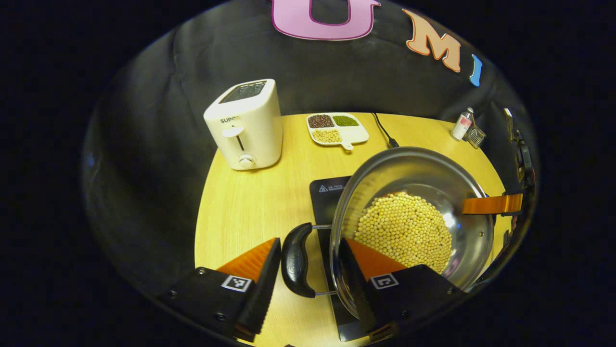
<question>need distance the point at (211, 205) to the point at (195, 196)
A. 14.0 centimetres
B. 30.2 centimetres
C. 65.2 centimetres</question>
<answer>B.</answer>
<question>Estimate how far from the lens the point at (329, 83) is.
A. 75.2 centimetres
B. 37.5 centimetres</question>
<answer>B.</answer>
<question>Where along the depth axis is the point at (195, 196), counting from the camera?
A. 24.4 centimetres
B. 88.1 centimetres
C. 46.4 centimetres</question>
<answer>C.</answer>
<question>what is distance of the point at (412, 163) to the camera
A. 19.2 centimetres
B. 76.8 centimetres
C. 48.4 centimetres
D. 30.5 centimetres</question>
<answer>A.</answer>
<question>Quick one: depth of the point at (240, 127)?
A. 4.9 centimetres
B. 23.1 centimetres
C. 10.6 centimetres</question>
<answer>B.</answer>
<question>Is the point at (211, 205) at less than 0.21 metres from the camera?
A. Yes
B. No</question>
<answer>B.</answer>
